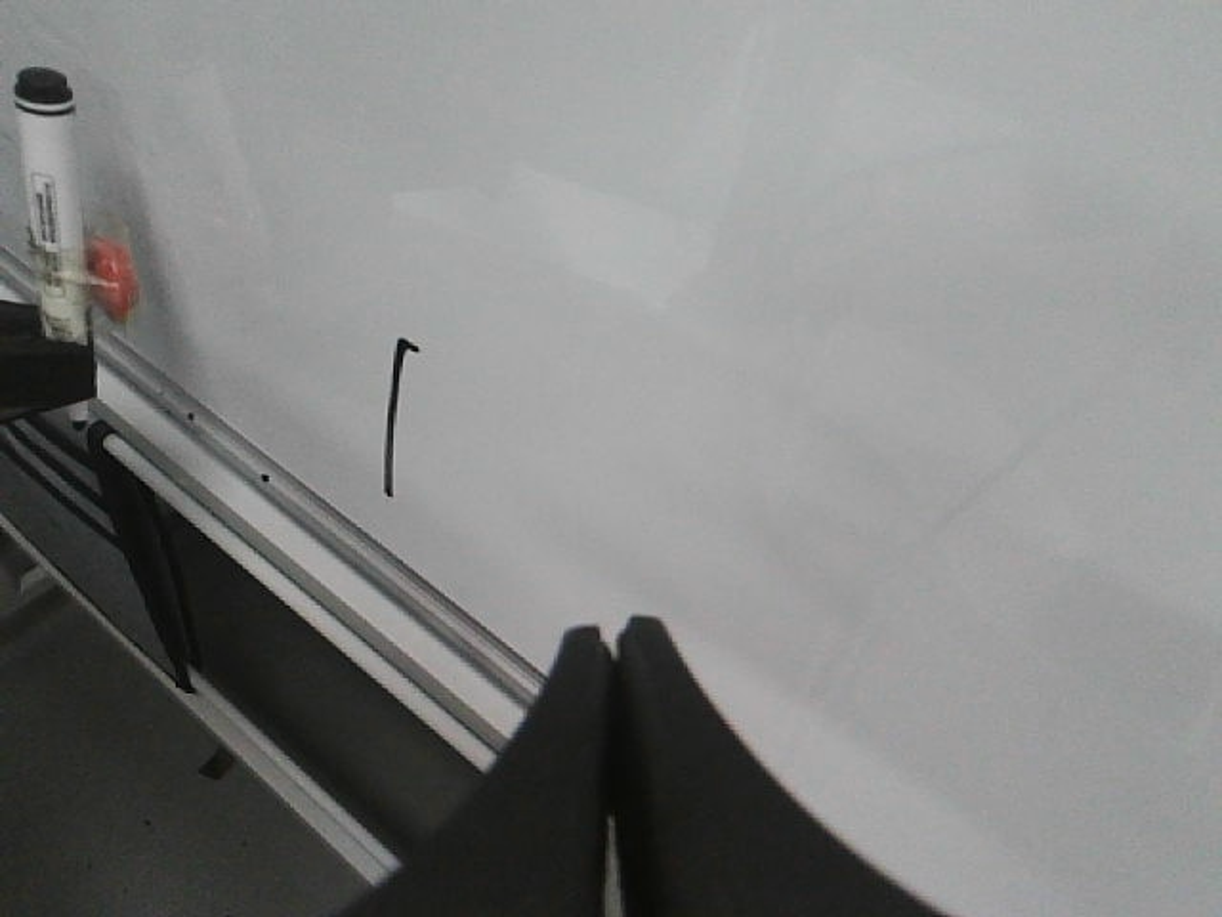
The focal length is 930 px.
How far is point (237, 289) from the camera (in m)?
0.333
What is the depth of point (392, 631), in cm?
39.5
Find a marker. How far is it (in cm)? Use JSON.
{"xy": [44, 94], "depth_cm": 27.3}
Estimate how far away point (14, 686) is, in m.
1.173
